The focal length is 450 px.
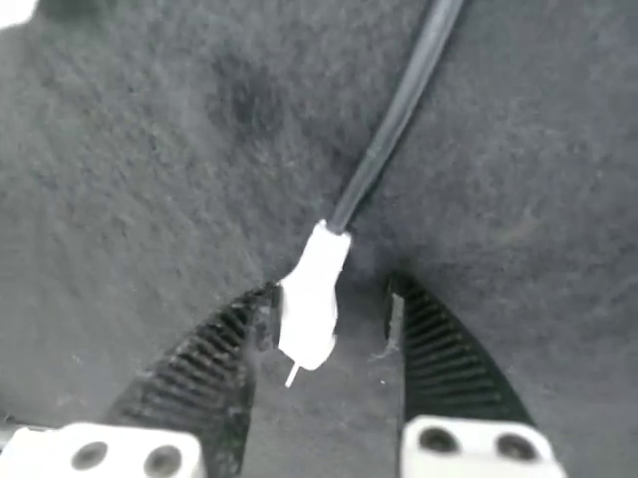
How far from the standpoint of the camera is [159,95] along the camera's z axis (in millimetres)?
93

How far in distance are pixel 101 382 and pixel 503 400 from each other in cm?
14.2

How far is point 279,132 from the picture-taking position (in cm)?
9.2

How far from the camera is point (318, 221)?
10.6 cm

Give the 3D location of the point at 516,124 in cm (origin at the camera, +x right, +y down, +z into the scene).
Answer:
(3.7, -2.0, 8.3)

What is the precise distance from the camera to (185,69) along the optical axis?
8.8 centimetres

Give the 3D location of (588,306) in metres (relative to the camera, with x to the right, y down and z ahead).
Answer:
(0.065, 0.017, 0.107)

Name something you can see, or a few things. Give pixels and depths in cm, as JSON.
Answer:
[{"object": "black cloth", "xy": [121, 149], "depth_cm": 10.3}, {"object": "white two-prong plug", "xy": [311, 304], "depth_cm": 11.8}]

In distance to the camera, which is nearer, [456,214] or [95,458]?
[95,458]

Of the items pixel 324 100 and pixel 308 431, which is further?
pixel 308 431

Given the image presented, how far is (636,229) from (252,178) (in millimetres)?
80

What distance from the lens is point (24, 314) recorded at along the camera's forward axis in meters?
0.150

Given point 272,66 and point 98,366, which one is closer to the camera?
point 272,66

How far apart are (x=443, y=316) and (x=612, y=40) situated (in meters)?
0.062

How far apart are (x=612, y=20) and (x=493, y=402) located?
0.221ft

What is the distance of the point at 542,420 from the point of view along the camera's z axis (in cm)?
13.9

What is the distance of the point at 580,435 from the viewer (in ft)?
0.462

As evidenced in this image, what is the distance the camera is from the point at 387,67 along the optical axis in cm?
8.0
